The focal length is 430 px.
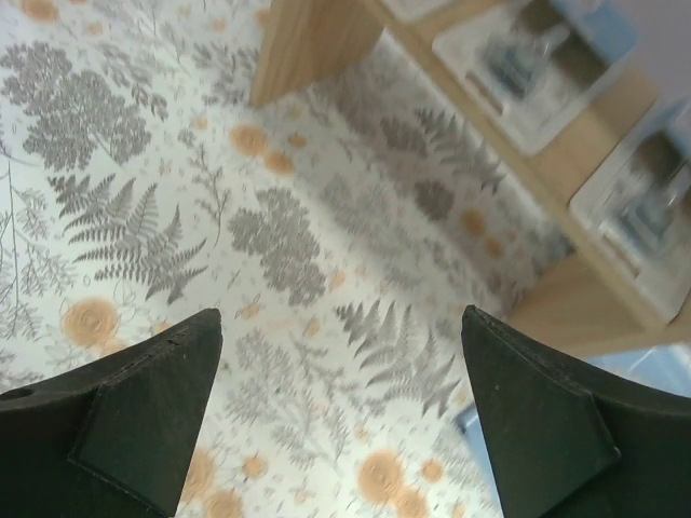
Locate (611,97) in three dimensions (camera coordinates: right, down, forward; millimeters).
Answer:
(216, -135, 341)

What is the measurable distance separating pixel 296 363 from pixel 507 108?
0.28 metres

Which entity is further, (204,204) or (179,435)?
(204,204)

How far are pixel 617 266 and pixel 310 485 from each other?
0.983 ft

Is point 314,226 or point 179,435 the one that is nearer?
point 179,435

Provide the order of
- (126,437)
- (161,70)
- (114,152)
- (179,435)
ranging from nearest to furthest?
(126,437), (179,435), (114,152), (161,70)

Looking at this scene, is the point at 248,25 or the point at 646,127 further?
the point at 248,25

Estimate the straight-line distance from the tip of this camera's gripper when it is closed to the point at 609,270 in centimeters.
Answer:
22.3

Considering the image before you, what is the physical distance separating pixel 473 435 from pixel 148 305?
33.9 centimetres

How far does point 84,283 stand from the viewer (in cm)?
35.8

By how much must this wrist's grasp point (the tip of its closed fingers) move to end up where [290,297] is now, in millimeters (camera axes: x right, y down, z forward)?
(-53, 14, 270)

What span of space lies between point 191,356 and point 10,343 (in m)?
0.30

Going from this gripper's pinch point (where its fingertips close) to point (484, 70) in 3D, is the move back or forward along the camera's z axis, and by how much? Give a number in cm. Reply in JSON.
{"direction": "forward", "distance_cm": 14.2}

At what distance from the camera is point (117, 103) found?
42.0 centimetres

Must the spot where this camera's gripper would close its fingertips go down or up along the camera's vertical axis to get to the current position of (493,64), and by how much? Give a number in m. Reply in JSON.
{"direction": "up", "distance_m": 0.160}

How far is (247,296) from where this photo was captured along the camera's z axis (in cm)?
40.4

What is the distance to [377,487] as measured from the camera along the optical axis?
389 mm

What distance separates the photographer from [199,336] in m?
0.13

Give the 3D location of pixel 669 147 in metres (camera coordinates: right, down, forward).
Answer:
(0.251, -0.090, 0.324)

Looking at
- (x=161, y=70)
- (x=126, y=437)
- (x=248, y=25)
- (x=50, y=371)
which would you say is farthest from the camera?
(x=248, y=25)

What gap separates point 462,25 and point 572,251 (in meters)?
0.39

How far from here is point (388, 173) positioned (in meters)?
0.51

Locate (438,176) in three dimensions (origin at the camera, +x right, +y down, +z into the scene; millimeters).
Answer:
(118, -111, 540)

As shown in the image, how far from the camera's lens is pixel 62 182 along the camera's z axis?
37.7cm

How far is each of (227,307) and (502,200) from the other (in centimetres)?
38.5

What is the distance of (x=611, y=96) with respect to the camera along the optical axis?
342 mm

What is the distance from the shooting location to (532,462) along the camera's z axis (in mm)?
94
